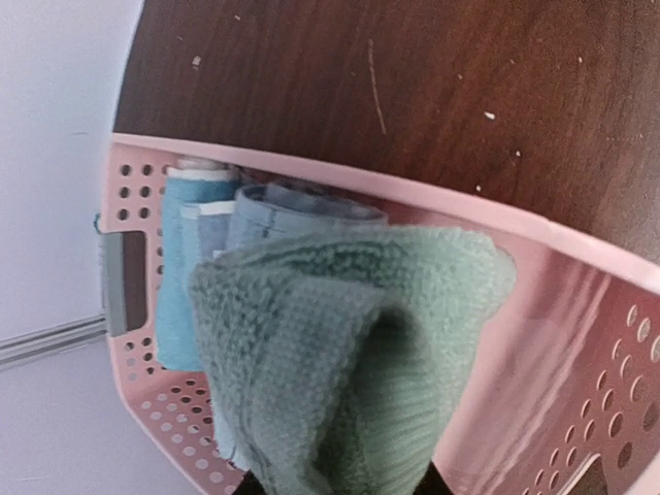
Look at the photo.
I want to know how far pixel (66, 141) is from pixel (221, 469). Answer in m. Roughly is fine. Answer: 0.42
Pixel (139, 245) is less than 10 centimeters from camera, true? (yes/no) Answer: no
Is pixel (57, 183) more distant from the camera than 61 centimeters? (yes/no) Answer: no
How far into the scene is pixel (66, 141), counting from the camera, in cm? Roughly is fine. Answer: 34
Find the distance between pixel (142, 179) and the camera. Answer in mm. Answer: 194
